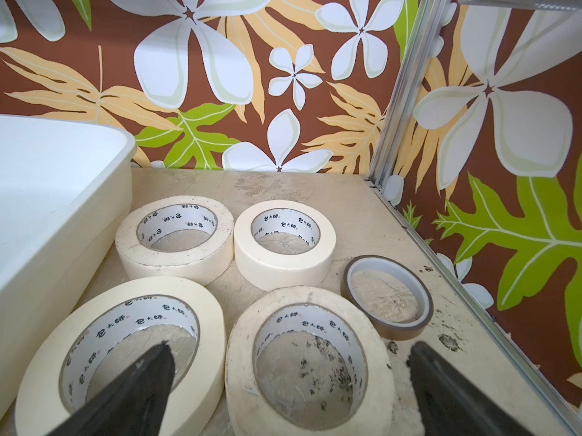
How far forward is the tape roll at [183, 212], measured from the fingertips along where the gripper points? Use cm. Digits only.

20.9

Give the horizontal offset in the image from the fingertips to the tape roll at [183, 212]. Use cm. Digits only. Positive means right.

-13.0

